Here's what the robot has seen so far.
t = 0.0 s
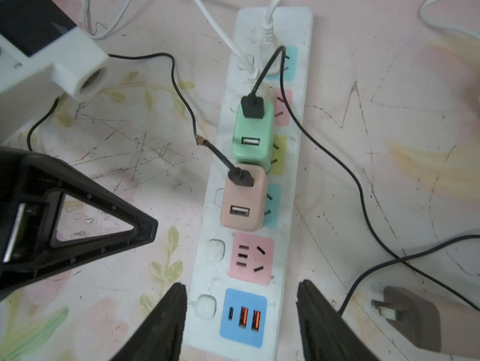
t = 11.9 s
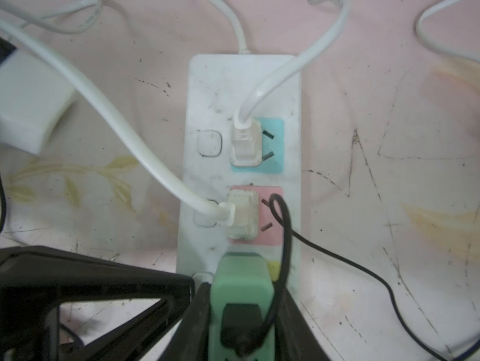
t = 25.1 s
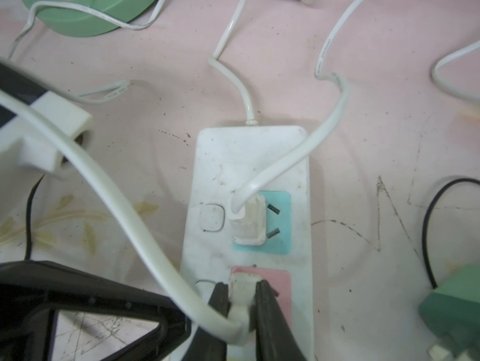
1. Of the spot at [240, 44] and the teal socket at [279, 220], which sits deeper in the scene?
the spot at [240, 44]
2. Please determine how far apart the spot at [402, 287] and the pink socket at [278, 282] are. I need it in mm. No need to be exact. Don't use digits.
eighty-five millimetres
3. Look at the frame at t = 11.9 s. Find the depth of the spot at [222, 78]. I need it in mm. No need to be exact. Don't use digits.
one hundred forty millimetres
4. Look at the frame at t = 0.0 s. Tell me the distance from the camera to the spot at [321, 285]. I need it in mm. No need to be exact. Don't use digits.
one hundred eighty-two millimetres
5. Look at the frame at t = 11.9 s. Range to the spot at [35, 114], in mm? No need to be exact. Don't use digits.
seventy millimetres
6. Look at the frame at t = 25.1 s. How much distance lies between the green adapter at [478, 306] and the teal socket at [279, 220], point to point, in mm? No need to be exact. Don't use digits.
ninety-eight millimetres
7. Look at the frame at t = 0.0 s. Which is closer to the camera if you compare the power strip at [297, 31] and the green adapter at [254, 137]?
the green adapter
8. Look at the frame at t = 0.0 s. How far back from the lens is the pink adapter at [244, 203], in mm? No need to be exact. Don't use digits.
one hundred forty-four millimetres
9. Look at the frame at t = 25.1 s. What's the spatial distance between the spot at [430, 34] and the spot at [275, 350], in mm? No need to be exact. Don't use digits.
two hundred fifty-five millimetres
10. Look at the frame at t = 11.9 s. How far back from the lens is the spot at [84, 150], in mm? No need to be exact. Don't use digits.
one hundred sixty-seven millimetres
